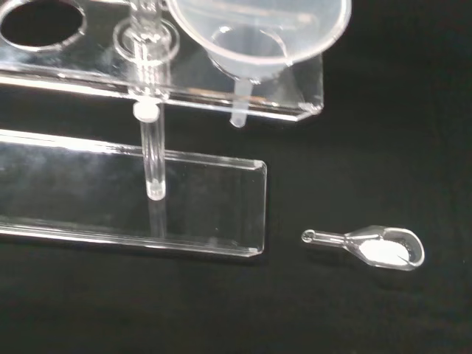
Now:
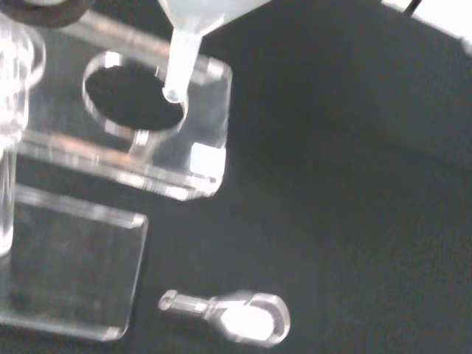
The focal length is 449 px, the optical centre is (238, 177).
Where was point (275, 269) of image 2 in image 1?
[403, 210]
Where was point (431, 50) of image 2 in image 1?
out of view
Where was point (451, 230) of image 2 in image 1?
out of view
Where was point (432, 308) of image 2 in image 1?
out of view
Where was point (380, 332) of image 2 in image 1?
out of view
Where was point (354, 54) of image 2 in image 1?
out of view
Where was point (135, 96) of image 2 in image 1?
hidden
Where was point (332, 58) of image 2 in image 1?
out of view
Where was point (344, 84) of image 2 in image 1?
[458, 22]
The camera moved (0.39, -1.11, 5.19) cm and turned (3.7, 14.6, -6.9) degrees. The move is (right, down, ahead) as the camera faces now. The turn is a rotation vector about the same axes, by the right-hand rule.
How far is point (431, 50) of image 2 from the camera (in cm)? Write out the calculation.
Same point in image 1: out of view, so can't triangulate
Depth ≈ 76.2 cm
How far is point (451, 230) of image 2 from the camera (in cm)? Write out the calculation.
Same point in image 1: out of view, so can't triangulate
Depth ≈ 53.7 cm
